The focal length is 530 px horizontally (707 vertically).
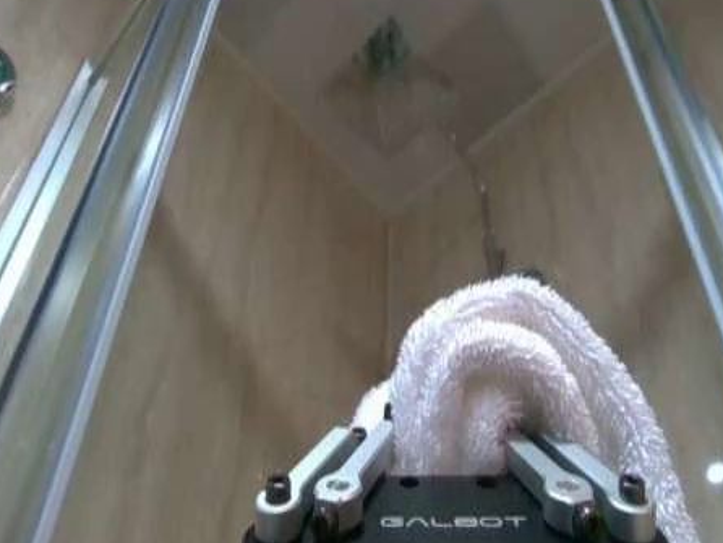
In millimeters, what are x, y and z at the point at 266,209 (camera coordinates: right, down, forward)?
(-230, -116, 1312)

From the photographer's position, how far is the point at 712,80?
98.6 centimetres

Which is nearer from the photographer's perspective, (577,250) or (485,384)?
(485,384)

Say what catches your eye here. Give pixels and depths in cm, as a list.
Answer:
- towel (509, 365): 16.5 cm

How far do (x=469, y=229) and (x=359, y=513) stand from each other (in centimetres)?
128.4

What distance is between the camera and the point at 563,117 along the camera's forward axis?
1259mm

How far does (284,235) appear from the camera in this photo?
1331 mm

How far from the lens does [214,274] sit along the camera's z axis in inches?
44.82

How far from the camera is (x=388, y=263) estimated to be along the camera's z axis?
1.605 meters

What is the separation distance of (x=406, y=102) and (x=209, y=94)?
493mm

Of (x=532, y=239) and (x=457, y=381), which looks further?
(x=532, y=239)

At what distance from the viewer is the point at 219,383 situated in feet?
3.512

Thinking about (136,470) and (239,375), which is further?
(239,375)

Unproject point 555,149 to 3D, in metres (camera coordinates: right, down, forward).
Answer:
(0.475, -0.224, 1.243)

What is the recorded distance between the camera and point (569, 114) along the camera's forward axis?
4.100 feet

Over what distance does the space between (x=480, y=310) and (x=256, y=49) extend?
4.273 feet

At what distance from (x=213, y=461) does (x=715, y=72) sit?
1.138m

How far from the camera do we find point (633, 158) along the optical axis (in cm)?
104.8
